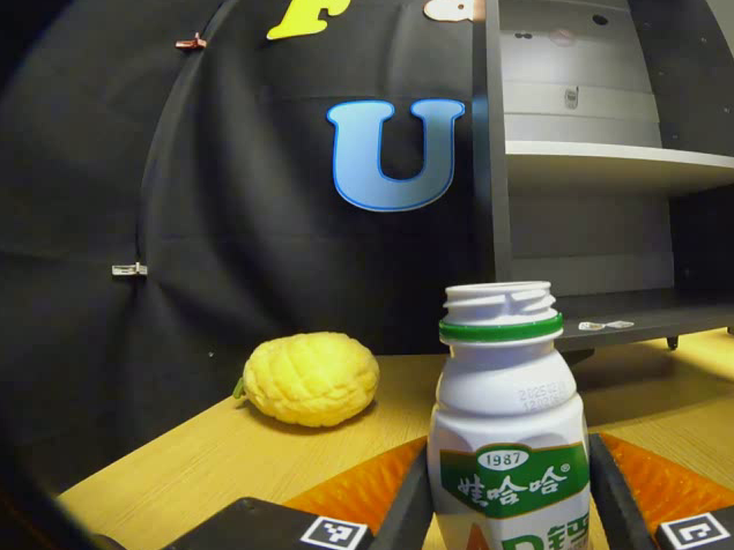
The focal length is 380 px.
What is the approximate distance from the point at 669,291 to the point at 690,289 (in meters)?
0.039

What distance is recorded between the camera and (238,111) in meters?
0.868

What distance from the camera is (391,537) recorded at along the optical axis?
0.250 feet

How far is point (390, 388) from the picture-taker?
0.587 metres

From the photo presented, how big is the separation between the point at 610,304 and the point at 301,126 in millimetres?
795

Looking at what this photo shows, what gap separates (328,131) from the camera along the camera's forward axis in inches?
32.34

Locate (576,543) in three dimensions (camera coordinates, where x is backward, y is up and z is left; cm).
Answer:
(-8.2, -11.0, -5.8)

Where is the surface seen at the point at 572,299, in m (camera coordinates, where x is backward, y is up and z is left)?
(-0.499, -0.046, -0.310)

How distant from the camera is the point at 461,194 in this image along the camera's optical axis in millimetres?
769

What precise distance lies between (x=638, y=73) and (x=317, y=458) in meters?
0.923

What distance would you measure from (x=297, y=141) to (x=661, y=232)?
81.9cm

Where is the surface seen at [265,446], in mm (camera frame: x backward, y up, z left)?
(-403, -229, 145)

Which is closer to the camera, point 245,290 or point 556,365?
point 556,365

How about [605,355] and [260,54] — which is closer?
[605,355]

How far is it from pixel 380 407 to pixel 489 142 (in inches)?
16.47

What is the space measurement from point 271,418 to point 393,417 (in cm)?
17.7

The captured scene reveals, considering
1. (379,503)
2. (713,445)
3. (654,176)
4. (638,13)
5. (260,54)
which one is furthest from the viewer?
(260,54)

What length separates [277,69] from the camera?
0.848 metres

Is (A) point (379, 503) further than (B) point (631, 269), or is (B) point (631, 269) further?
(B) point (631, 269)

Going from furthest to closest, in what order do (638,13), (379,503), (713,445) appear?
(638,13), (713,445), (379,503)

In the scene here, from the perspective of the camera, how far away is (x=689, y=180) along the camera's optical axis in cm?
32.7

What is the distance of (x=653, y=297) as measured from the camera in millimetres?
428

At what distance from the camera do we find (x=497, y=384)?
9.3 cm
